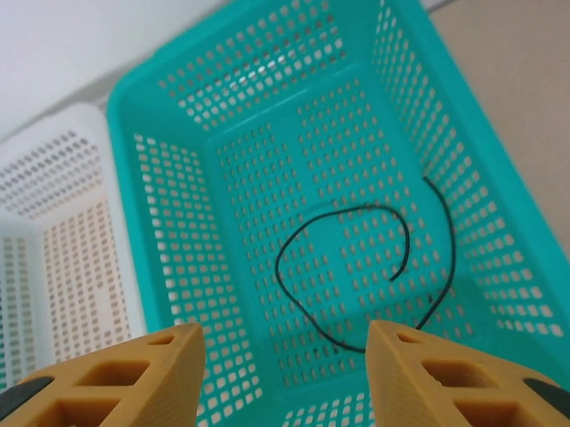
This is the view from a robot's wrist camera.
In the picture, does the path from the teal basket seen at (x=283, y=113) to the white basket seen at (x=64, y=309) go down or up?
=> down
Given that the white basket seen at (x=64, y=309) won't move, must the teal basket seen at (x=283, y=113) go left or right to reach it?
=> left
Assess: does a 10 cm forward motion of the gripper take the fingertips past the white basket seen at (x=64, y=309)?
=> no
